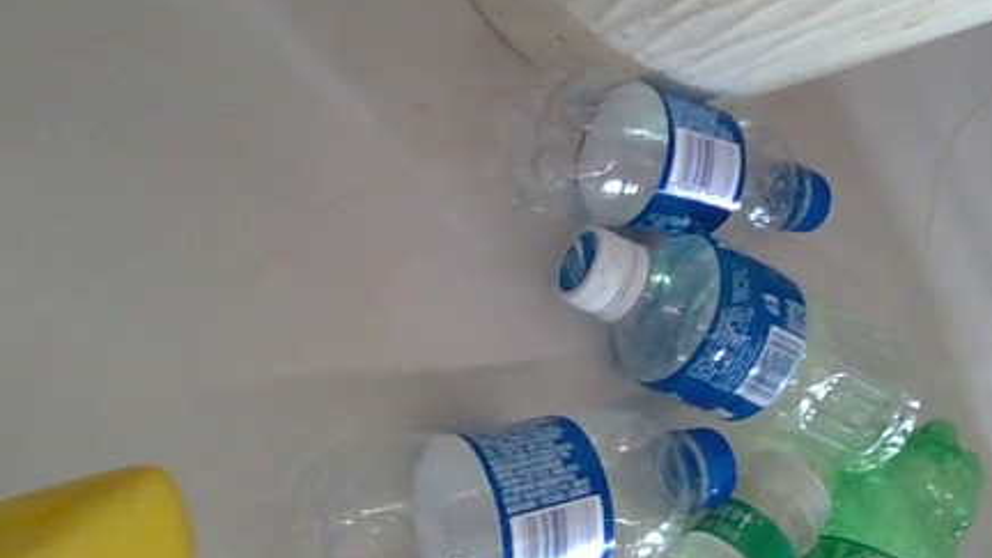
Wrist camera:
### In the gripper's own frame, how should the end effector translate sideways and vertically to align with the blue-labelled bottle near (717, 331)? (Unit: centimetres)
To line the gripper up with the blue-labelled bottle near (717, 331) in its own frame, it should move 3.1 centimetres to the right and 11.8 centimetres down.

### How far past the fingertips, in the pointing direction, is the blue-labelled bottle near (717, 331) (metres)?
Roughly 0.198 metres.

